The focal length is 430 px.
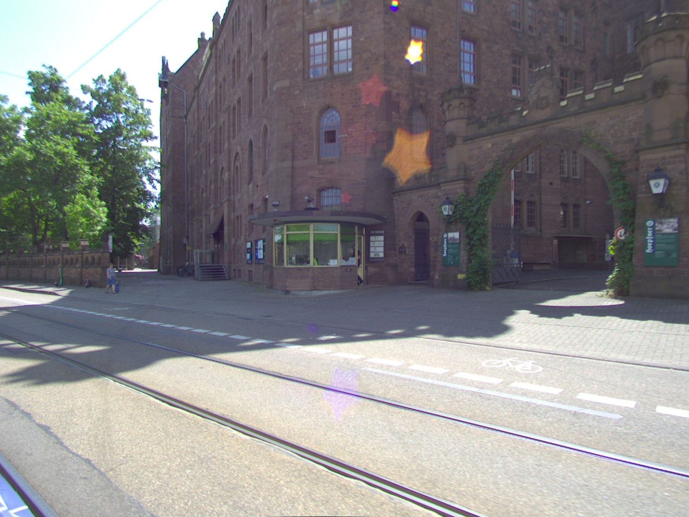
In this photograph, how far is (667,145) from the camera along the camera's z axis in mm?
11987

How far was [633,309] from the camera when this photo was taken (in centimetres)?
1055

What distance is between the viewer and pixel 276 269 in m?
17.6

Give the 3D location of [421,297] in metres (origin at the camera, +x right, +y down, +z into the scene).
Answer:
(2.63, 1.29, 14.89)

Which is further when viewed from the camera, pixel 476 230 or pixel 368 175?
pixel 368 175

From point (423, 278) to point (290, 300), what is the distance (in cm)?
657

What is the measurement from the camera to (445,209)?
646 inches

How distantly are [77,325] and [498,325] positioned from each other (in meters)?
10.3

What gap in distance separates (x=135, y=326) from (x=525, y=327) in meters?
9.07

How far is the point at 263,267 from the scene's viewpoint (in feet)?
75.9

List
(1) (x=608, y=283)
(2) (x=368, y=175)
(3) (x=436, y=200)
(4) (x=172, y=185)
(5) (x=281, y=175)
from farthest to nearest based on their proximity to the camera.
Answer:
(4) (x=172, y=185) > (5) (x=281, y=175) > (2) (x=368, y=175) > (3) (x=436, y=200) > (1) (x=608, y=283)

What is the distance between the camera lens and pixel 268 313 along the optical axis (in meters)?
13.0

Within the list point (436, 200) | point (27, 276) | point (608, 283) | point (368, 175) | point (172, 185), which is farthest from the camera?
point (172, 185)

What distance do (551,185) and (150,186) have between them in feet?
131

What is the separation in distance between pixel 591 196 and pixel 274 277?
19.5 m

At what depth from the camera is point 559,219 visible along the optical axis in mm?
25045

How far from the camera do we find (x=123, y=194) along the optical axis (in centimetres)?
4168

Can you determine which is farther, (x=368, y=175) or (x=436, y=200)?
(x=368, y=175)

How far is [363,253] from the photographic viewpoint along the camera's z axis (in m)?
19.0

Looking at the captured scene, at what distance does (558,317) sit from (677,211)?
498cm

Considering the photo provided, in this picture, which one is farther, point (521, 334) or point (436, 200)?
point (436, 200)

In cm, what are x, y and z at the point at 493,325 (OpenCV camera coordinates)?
(326, 144, 958)

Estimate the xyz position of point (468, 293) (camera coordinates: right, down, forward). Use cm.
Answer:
(431, 119, 1519)
